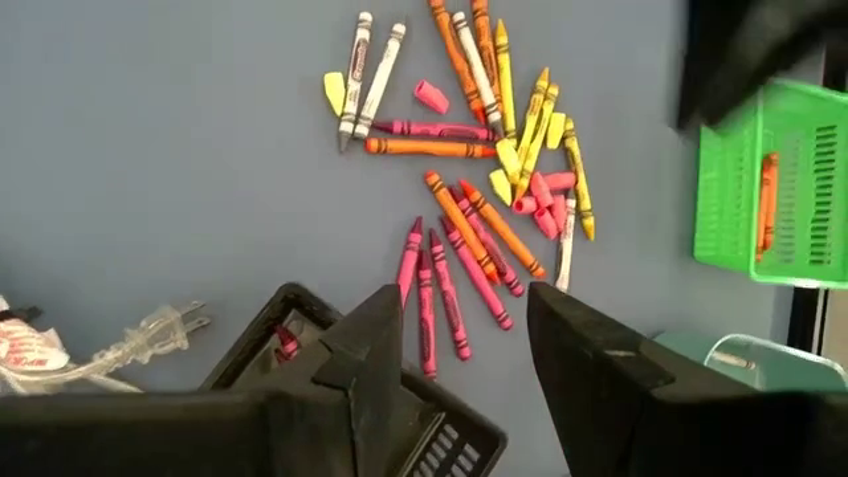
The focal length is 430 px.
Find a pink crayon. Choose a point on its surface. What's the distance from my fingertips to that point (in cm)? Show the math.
Where the fingertips would meet: at (463, 310), depth ≈ 10.9 cm
Pink crayon: at (475, 272), depth ≈ 29.3 cm
Forward = object depth − fingertip depth = 29.3 − 10.9 = 18.4 cm
Right of the fingertips ≈ 2.6 cm
Down from the fingertips ≈ 0.5 cm
Straight-line distance = √(forward² + right² + down²) = √(18.4² + 2.6² + 0.5²) = 18.6 cm
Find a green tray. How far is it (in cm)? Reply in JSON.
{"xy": [790, 123], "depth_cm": 37.4}
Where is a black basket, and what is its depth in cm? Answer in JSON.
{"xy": [448, 441], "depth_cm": 26.8}
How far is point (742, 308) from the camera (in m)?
0.380
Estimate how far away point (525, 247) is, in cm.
31.0
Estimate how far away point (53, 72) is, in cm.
22.5
